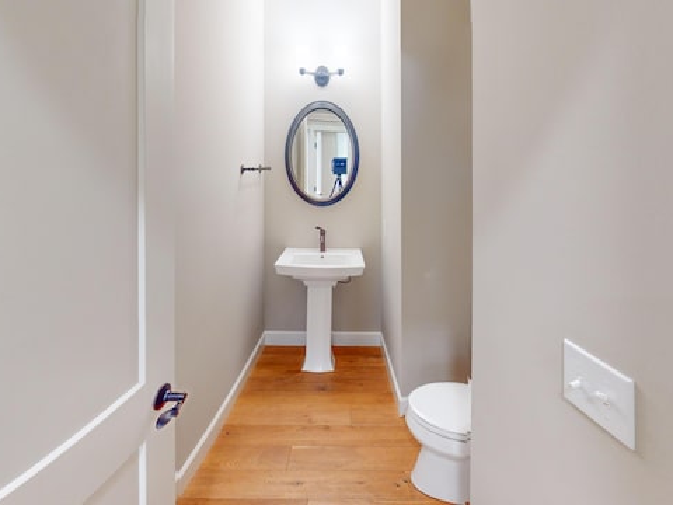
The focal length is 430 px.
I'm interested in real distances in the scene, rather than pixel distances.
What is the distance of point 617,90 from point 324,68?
11.1ft

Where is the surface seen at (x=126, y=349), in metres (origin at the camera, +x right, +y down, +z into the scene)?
(-0.39, 0.18, 0.80)

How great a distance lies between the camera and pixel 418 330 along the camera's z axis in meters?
2.45

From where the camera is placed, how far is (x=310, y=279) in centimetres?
309

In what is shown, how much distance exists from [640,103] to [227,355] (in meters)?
2.35

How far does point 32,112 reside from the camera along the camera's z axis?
561 millimetres

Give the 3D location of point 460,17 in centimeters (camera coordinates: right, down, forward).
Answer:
(69, -130, 238)

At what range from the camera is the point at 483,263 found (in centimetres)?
113

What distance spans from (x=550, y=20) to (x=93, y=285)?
0.89m

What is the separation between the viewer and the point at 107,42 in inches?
28.7

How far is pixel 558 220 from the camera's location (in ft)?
2.42

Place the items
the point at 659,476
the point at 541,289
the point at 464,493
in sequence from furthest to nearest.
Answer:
the point at 464,493 → the point at 541,289 → the point at 659,476

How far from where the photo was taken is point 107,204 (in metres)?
0.73

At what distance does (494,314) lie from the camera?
1.06 m

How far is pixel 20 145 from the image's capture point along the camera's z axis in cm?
54

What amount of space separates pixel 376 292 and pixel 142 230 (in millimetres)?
3060

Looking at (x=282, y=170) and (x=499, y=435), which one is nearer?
(x=499, y=435)

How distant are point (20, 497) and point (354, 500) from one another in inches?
58.2

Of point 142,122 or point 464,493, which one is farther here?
point 464,493

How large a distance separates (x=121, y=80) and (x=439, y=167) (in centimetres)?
191

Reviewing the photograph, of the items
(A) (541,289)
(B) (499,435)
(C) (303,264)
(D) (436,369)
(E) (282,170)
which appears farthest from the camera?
(E) (282,170)

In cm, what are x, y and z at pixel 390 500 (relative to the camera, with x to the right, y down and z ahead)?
(22, 100, 175)
